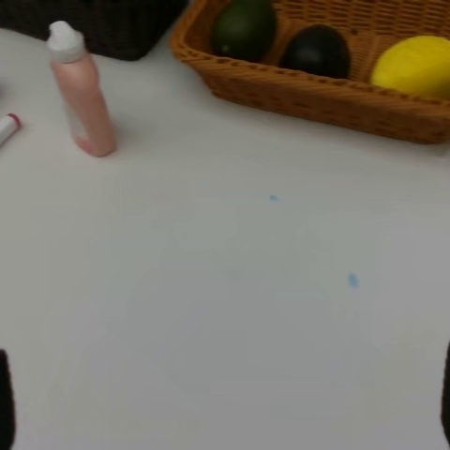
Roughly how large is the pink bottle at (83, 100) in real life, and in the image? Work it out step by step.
Real size ≈ 11.9 cm
Edge pixels: (60, 21), (100, 155)
Size in the image = √((100 - 60)² + (155 - 21)²) = 140 px
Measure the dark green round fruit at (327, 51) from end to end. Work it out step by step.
Real size ≈ 5.5 cm
Edge pixels: (289, 43), (350, 56)
Size in the image = √((350 - 289)² + (56 - 43)²) = 62 px
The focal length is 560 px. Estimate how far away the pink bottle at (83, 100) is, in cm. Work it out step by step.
Distance from the camera = focal length × real size / size in the image = 560 × 11.9 / 140 = 47.6 cm
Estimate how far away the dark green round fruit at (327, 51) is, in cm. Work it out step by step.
Distance from the camera = focal length × real size / size in the image = 560 × 5.5 / 62 = 49.7 cm
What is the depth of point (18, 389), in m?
0.393
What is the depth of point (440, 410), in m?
0.369
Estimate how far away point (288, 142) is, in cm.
52.6
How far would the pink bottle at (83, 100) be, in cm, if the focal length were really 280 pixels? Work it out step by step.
Distance from the camera = focal length × real size / size in the image = 280 × 11.9 / 140 = 23.8 cm
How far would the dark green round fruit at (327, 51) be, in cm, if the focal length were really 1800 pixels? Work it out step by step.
Distance from the camera = focal length × real size / size in the image = 1800 × 5.5 / 62 = 159.7 cm
